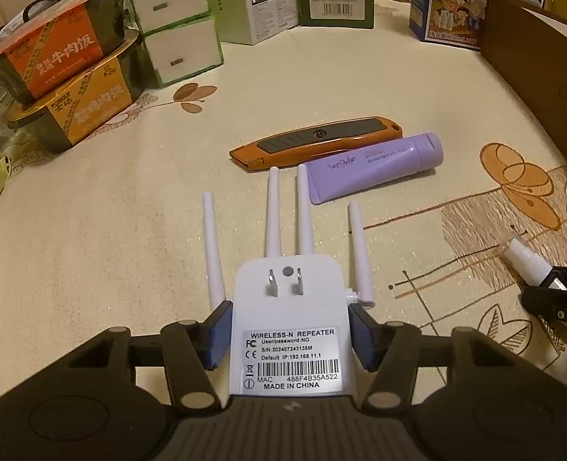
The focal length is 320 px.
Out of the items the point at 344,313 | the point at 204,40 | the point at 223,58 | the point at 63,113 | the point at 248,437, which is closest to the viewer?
the point at 248,437

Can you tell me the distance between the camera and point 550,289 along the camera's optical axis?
0.471 feet

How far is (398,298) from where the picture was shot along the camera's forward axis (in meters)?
0.18

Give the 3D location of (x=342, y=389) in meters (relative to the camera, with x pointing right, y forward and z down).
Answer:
(0.023, 0.114, 0.063)

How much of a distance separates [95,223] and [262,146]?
0.16 metres

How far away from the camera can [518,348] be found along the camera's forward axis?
14.7 centimetres

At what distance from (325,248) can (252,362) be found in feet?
0.33

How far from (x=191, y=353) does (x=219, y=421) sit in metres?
0.03

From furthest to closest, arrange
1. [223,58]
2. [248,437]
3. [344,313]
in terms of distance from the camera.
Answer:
[223,58] → [344,313] → [248,437]

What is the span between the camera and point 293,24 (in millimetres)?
475

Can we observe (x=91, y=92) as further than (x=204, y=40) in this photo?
No

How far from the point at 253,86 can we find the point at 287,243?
228 millimetres

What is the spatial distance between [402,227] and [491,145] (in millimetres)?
153

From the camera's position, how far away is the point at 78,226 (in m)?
0.25

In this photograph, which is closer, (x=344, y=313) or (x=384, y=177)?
(x=344, y=313)

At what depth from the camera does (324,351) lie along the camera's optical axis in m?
0.13

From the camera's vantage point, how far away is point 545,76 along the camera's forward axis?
0.25 meters

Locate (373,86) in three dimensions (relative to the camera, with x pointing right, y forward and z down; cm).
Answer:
(10.2, 33.0, -16.5)

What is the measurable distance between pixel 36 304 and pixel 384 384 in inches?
10.66

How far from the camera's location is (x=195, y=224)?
232 millimetres

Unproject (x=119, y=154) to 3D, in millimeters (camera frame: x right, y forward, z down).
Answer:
(-176, 303, -82)

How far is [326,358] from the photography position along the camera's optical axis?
4.88 inches

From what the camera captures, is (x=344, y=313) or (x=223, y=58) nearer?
(x=344, y=313)
